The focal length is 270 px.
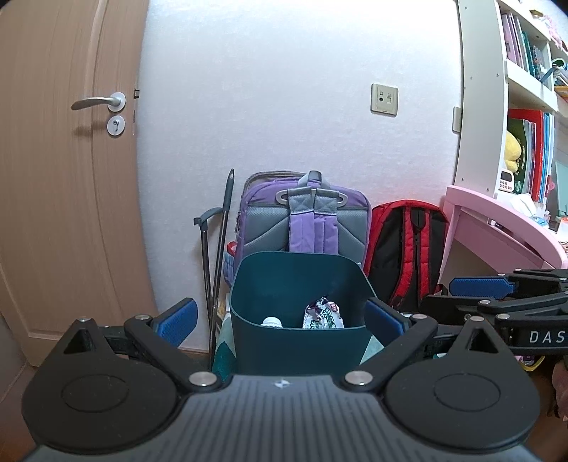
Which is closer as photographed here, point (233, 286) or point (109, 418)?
point (109, 418)

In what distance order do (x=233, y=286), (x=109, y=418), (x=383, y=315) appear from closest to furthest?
1. (x=109, y=418)
2. (x=383, y=315)
3. (x=233, y=286)

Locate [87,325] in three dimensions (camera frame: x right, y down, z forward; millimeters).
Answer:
(-73, 33, 77)

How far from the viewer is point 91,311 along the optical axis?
28.63 inches

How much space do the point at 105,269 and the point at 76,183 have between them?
0.28 m

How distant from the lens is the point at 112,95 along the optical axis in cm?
52.0

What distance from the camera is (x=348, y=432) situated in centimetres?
4.2

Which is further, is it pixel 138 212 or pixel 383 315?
pixel 138 212

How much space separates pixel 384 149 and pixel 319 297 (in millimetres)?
475

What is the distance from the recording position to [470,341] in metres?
0.07

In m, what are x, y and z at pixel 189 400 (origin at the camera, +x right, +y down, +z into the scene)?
(-0.021, 0.038, 0.051)

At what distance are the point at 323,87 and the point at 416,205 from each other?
1.406ft

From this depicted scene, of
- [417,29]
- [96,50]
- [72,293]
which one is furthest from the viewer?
[72,293]

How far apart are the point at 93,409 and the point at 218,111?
29.46 inches

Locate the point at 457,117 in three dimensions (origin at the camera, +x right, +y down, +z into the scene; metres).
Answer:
(0.571, -0.391, 0.661)

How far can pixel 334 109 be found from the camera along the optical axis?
67.3 cm

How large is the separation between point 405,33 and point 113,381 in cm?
94.0

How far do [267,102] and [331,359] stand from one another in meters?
0.64

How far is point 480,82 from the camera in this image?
1.701 feet

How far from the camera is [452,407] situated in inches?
1.63

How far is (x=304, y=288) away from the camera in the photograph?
0.55 m

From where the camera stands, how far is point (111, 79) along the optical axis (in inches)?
19.84

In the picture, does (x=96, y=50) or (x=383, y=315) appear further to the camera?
(x=96, y=50)
